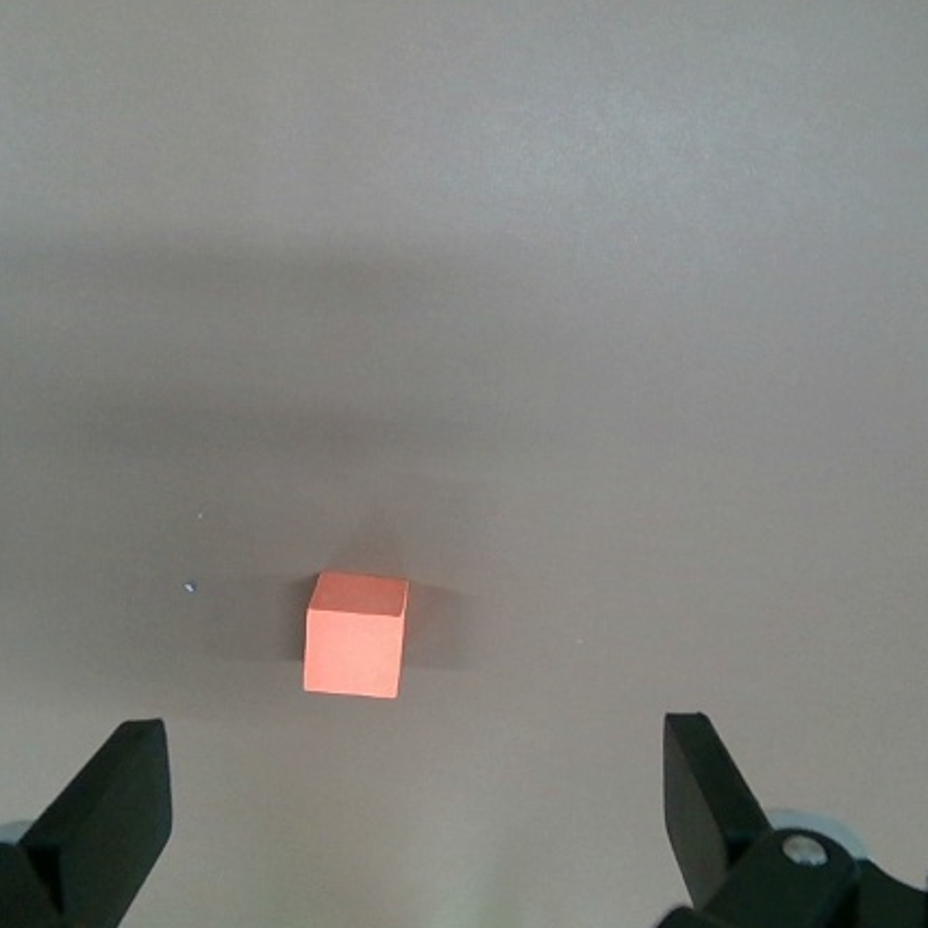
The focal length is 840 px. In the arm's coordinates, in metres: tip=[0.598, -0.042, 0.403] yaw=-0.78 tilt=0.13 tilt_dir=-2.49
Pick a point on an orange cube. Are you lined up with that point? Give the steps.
Orange cube: pixel (355, 637)
Going straight down, the gripper lands at: (460, 368)
Gap right in the image ~ -0.069 m
Gap up in the image ~ -0.166 m
Image right, in the arm's axes = (cos(yaw), sin(yaw)) = (cos(-0.78), sin(-0.78)) = (0.711, -0.703)
Image up, in the arm's axes = (-sin(yaw), cos(yaw)) = (0.703, 0.711)
Move = gap right * image right + gap up * image up = -0.069 * (0.711, -0.703) + (-0.166) * (0.703, 0.711) = (-0.166, -0.070) m
Target = tip + move = (0.598, -0.042) + (-0.166, -0.070) = (0.432, -0.112) m
Length of the move = sqrt((-0.166)**2 + (-0.070)**2) = 0.180 m
Lined up (within 0.02 m)? 0.180 >= 0.02, so no
